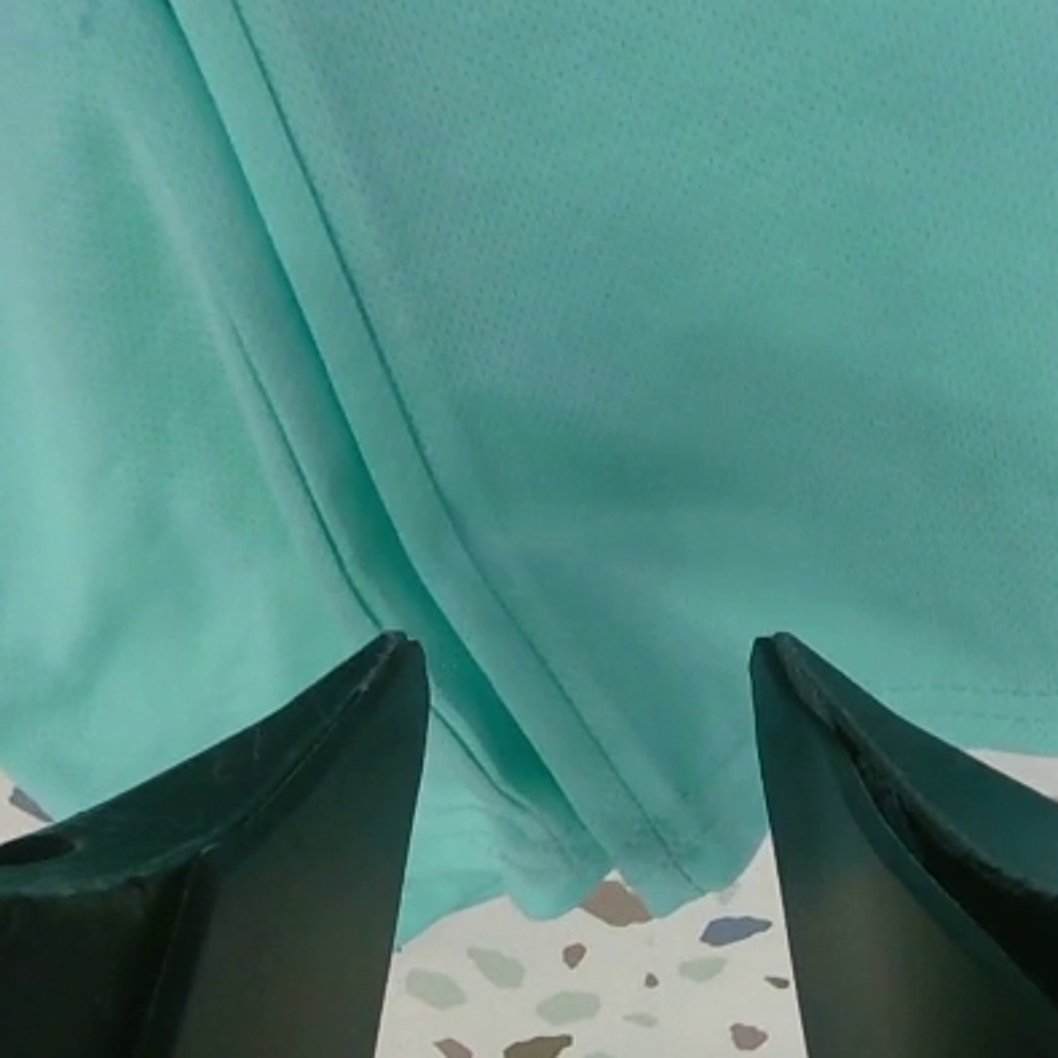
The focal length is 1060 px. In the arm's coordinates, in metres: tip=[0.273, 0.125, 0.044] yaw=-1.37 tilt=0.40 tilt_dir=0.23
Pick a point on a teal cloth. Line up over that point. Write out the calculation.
Teal cloth: at (587, 282)
Spot straight below the gripper: (588, 545)
Error right in the picture ≈ 0.000 m
Error up in the picture ≈ 0.044 m
Picture right, in the arm's axes = (cos(yaw), sin(yaw)) = (cos(-1.37), sin(-1.37)) = (0.199, -0.980)
Picture up, in the arm's axes = (-sin(yaw), cos(yaw)) = (0.980, 0.199)
Move = error right × picture right + error up × picture up = 0.000 × (0.199, -0.980) + 0.044 × (0.980, 0.199) = (0.043, 0.009) m
Target = tip + move = (0.273, 0.125) + (0.043, 0.009) = (0.316, 0.134) m
Length of the move = √(0.043² + 0.009²) = 0.044 m
Lined up before moving (within 0.02 m)? 0.044 ≥ 0.02, so no
